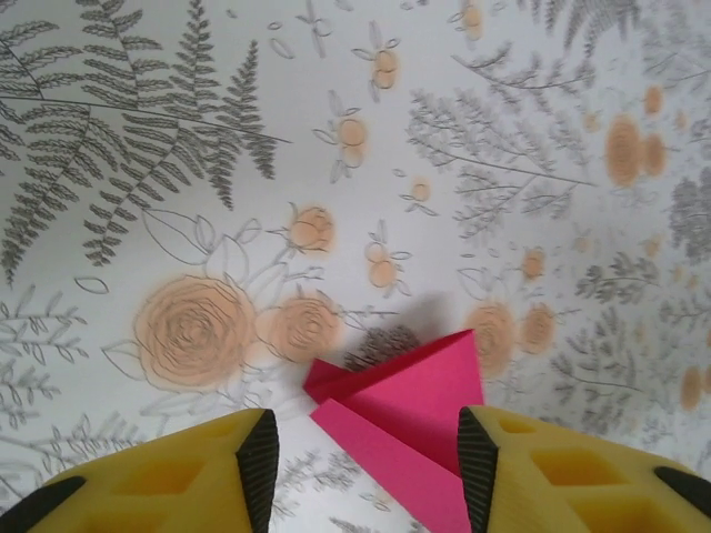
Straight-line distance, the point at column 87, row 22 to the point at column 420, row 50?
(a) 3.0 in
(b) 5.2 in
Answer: b
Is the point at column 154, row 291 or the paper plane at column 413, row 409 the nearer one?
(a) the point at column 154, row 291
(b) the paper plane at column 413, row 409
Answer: a
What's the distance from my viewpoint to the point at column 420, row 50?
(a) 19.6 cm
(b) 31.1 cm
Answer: a
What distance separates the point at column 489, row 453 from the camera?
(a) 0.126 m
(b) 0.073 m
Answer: b
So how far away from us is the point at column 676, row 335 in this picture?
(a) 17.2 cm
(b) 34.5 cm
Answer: b
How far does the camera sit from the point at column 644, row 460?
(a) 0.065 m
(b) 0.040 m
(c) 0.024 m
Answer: a
